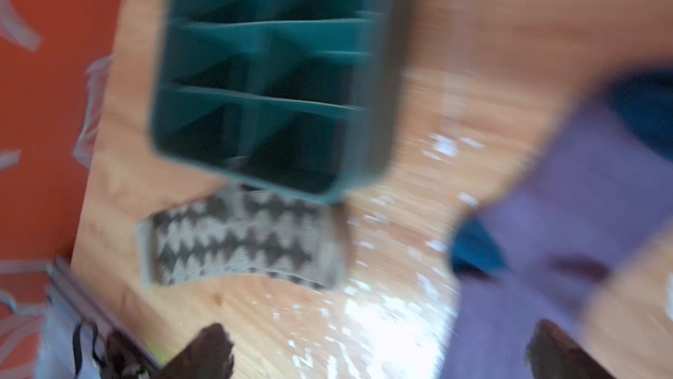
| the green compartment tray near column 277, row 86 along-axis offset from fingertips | 23 centimeters |
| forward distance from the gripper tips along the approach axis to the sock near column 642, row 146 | 11 centimeters |
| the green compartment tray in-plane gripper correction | 9 centimeters left, then 1 centimeter up |
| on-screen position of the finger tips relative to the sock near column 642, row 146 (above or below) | below |
